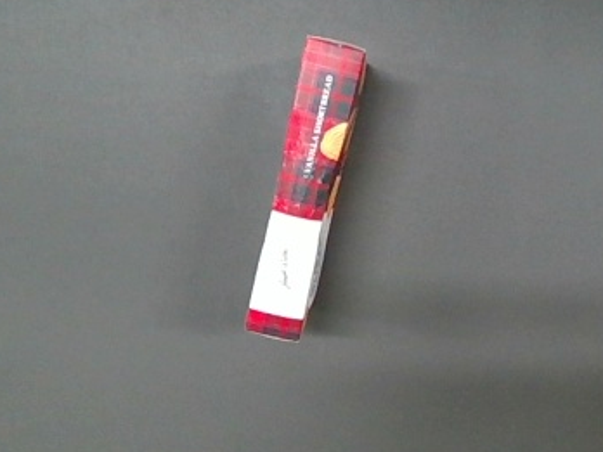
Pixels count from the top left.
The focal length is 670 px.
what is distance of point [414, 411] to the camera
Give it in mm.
567 mm
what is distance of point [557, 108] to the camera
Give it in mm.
526 mm
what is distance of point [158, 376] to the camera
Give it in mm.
581 mm
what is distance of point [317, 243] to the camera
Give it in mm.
495 mm
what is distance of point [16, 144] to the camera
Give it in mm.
565 mm
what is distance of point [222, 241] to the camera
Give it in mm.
561 mm
